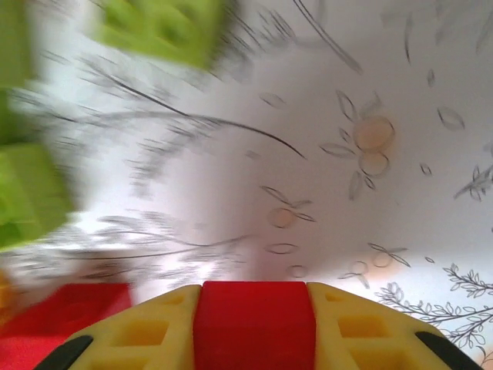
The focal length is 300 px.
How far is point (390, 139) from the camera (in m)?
0.099
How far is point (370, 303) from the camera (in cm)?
7.6
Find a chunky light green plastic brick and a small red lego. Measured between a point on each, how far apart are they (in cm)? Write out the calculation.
Chunky light green plastic brick: at (179, 31), depth ≈ 7.9 cm
Small red lego: at (75, 306), depth ≈ 11.5 cm
Difference in the image plane ≈ 10.0 cm
Depth difference = 11.5 - 7.9 = 3.6 cm
Total distance = √(difference in the image plane² + depth difference²) = √(10.0² + 3.6²) = 10.6 cm
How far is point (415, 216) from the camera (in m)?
0.105
